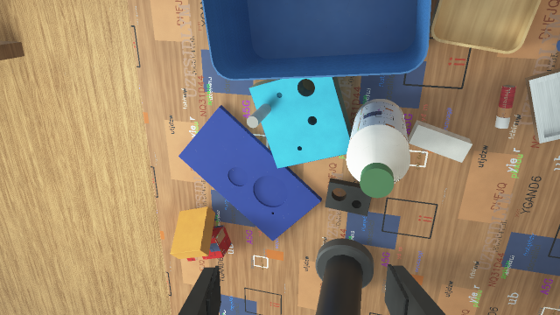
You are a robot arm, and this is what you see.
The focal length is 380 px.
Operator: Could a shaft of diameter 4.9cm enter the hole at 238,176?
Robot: nope
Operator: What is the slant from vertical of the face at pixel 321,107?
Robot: 90 deg
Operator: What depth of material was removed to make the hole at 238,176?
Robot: 0.3cm
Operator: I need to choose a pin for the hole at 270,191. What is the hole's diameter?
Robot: 5.5cm
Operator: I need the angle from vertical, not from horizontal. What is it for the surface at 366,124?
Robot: 0 deg
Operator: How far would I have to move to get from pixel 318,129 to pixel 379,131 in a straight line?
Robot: 12.5cm
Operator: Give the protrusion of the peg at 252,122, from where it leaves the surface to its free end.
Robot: 5.7cm
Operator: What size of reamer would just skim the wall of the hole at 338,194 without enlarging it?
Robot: 2.1cm
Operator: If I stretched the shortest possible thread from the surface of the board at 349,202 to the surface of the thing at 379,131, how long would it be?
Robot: 6.3cm
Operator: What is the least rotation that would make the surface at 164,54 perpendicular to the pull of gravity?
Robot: 0 deg
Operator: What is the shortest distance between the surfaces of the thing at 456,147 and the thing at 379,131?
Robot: 1.0cm
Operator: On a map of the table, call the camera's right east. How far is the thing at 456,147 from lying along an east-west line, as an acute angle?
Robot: 16 deg
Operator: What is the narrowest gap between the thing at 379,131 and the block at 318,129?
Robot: 0.6cm
